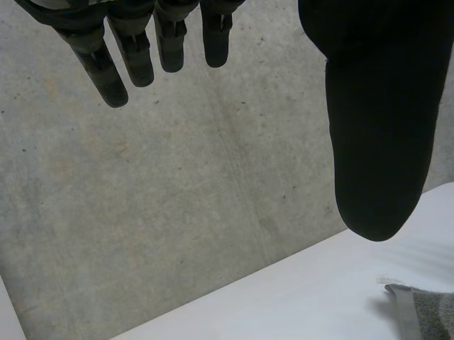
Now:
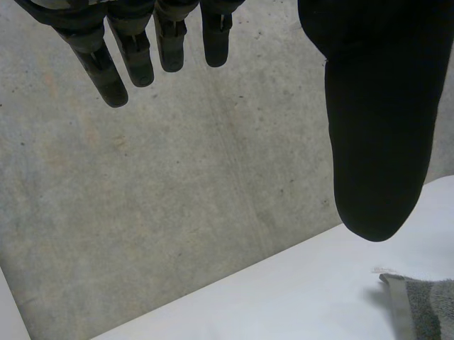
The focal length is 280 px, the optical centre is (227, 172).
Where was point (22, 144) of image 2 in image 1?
[23, 150]
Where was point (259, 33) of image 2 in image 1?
[262, 39]
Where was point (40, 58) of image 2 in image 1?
[42, 64]
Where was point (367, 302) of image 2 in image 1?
[372, 312]
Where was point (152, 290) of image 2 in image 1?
[153, 298]
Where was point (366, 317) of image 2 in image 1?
[372, 329]
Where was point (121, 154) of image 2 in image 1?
[123, 160]
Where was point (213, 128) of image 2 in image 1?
[215, 134]
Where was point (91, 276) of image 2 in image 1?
[91, 284]
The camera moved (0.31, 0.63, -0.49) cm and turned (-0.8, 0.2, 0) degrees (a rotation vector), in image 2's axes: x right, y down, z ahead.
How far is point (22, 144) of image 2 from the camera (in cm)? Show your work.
Same point in image 1: (23, 150)
Lens distortion: small
With the camera's turn undone = (23, 150) rotated by (0.8, -0.2, 0) degrees = (21, 146)
Parallax in y = 146 − 144 = 2 px, too small to triangulate
Depth by eye ≈ 61.1 cm
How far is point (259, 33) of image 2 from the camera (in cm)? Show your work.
Same point in image 1: (262, 39)
Lens distortion: small
With the camera's turn undone = (262, 39) rotated by (0.8, -0.2, 0) degrees = (261, 34)
Parallax in x = 261 − 259 = 2 px, too small to triangulate
Depth by eye ≈ 74.5 cm
